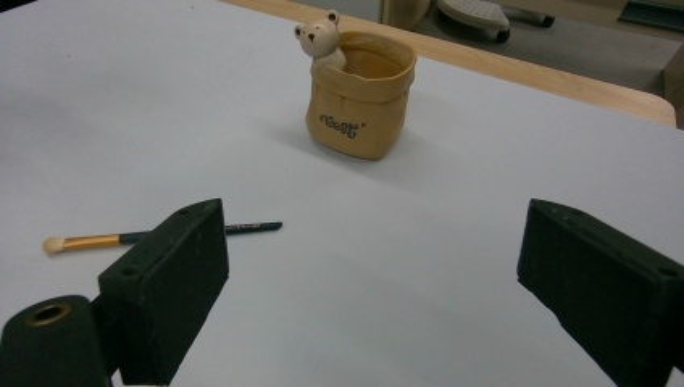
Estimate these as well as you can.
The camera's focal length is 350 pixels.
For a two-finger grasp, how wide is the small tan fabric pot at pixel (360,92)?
~7.1 cm
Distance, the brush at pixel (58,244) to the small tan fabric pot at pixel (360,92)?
~22.6 cm
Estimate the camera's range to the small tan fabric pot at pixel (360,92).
~24.3 cm
